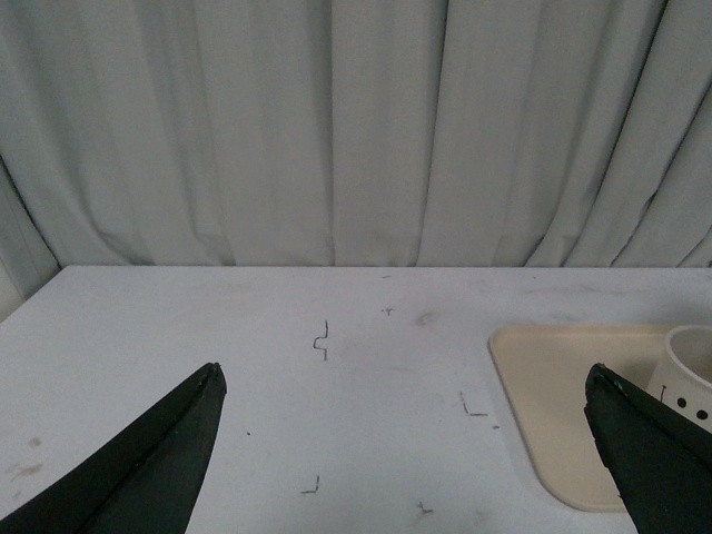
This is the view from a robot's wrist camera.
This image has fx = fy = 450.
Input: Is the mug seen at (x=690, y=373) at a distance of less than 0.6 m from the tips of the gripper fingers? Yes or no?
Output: Yes.
